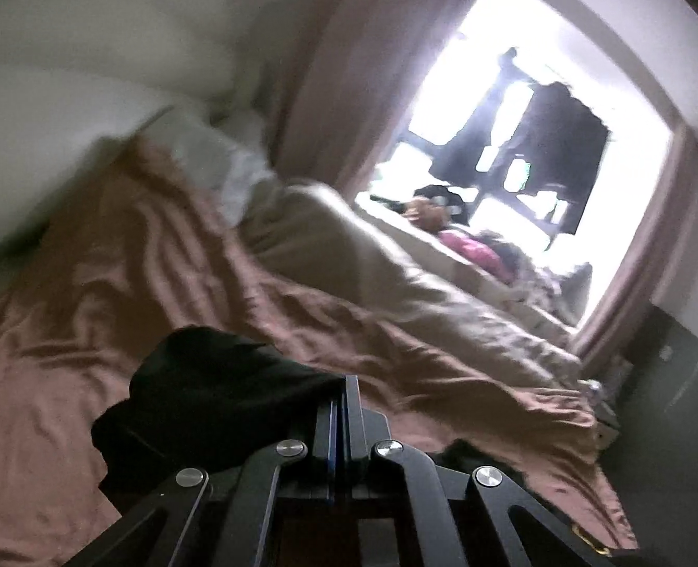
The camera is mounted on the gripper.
the pale pillow located at (223, 168) distance from viewpoint: 0.775 m
pixel (353, 191) camera depth: 1.344 m
depth to pixel (371, 328): 0.739 m
sensor-to-beige duvet located at (375, 262) distance: 0.953 m
